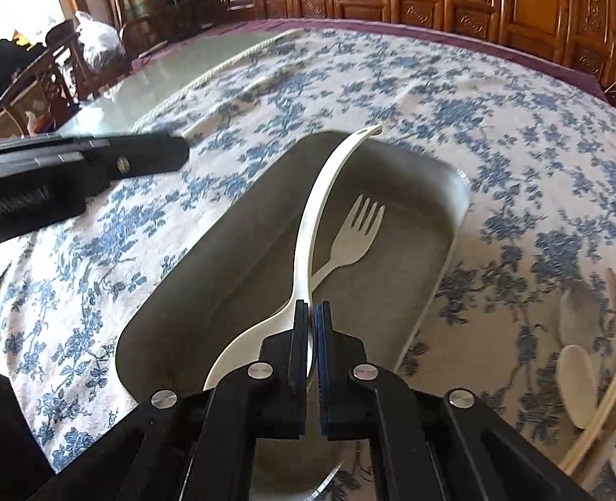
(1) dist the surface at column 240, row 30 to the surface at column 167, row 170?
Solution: 142 centimeters
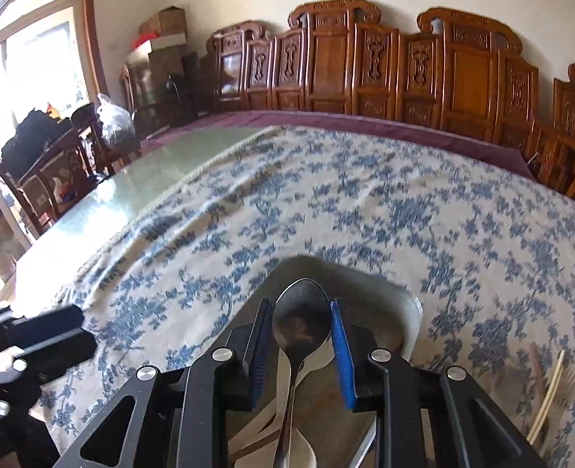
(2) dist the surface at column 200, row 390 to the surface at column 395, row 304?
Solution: 16 centimeters
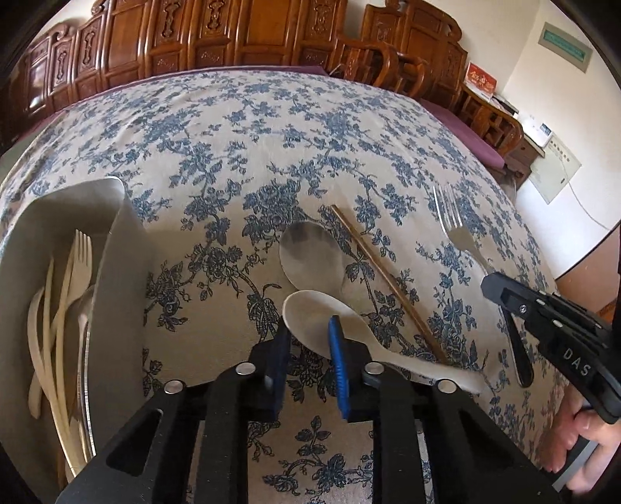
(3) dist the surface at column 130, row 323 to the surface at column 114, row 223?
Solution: 5 centimeters
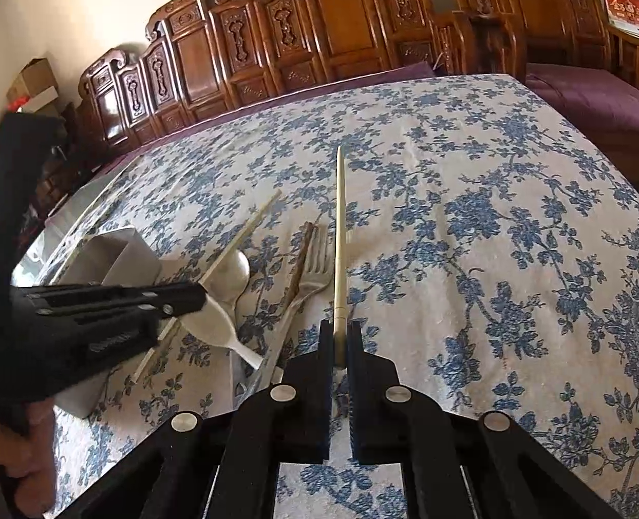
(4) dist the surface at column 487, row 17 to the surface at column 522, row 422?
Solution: 86 centimeters
